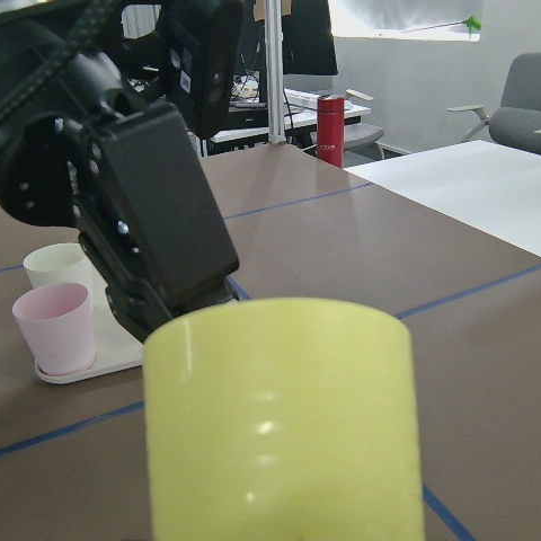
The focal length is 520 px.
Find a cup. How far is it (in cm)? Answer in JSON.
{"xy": [281, 418], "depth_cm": 11.4}
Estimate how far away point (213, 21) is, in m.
0.21
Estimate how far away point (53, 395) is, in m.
0.54
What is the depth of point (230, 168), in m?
1.20
